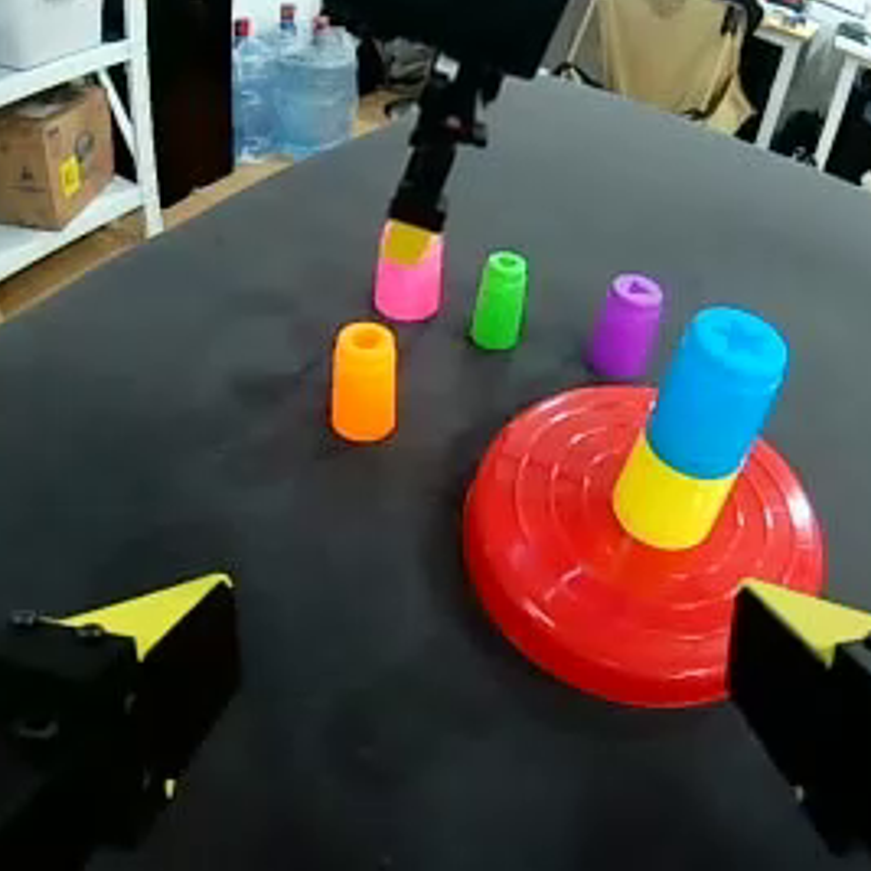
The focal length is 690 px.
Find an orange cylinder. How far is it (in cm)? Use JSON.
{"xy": [366, 353], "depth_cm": 31.2}
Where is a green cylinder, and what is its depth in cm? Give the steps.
Location: (504, 282)
Opposite edges: (493, 346), (508, 252)
Size in pixels = √((508 − 493)² + (346 − 252)²) = 95 px
True size ≈ 5.5 cm
Distance = focal length × true size / size in pixels = 690 × 5.5 / 95 = 39.9 cm
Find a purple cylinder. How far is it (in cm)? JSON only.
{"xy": [627, 331], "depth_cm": 38.9}
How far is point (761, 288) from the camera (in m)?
0.518
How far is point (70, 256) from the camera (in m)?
1.533
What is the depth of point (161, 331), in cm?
37.7
